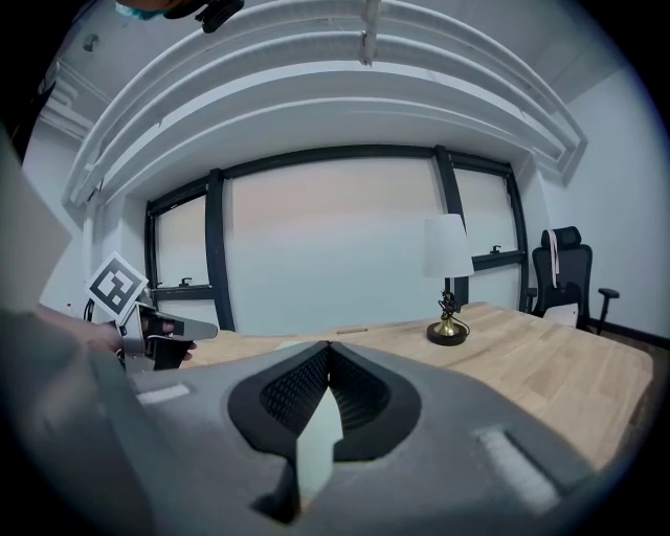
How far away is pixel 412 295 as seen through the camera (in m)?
0.976

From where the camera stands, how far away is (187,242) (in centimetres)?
99.9

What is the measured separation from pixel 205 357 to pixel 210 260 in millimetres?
739

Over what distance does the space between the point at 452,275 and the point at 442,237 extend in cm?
10.4

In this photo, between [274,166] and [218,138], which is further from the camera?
[274,166]

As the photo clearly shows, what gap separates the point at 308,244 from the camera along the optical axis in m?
0.983

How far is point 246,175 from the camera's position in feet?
3.209

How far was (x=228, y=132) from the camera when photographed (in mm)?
628

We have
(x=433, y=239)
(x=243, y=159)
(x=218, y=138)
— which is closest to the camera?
(x=433, y=239)

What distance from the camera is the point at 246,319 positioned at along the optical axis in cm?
100.8

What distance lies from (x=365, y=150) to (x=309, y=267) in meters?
0.861

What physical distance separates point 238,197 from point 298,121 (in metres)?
0.651

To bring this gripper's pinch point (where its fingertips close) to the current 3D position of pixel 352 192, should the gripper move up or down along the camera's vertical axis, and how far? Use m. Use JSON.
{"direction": "up", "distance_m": 0.527}

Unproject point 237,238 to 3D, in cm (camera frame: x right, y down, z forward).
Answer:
(-66.4, -19.0, 99.4)

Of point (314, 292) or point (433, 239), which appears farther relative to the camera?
point (314, 292)

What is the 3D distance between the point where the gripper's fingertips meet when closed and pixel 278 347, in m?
0.491

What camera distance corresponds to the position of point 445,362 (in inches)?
12.23

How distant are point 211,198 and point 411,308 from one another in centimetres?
157.2

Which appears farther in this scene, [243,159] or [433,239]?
[243,159]

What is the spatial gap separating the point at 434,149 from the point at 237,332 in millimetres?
1965

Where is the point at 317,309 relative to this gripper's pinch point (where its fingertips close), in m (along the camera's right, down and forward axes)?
(-0.092, 0.228, 0.887)

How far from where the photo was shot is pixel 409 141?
0.853m

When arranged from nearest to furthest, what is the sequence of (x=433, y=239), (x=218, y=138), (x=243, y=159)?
1. (x=433, y=239)
2. (x=218, y=138)
3. (x=243, y=159)

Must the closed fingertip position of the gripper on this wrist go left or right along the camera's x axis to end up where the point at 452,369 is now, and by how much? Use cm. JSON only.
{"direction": "right", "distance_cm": 28.9}

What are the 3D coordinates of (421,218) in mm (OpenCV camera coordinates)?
(589, -317, 960)

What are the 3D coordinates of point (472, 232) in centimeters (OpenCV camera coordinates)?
(102.2, -24.0, 93.4)

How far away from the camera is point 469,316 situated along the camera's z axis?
51.2cm
